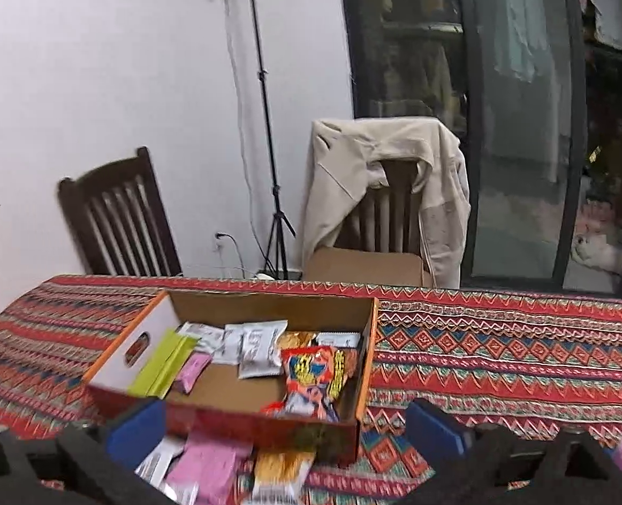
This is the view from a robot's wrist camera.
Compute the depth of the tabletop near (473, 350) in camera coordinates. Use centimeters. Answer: 50.5 centimeters from the camera.
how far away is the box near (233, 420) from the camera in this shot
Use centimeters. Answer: It's 35.6 centimeters away.
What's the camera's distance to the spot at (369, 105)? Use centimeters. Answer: 191.8 centimeters.
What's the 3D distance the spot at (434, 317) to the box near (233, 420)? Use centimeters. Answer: Looks like 36.1 centimeters.
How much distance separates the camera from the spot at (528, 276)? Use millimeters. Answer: Roughly 2029 millimeters from the viewpoint.
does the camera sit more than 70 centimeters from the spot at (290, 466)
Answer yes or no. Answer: no
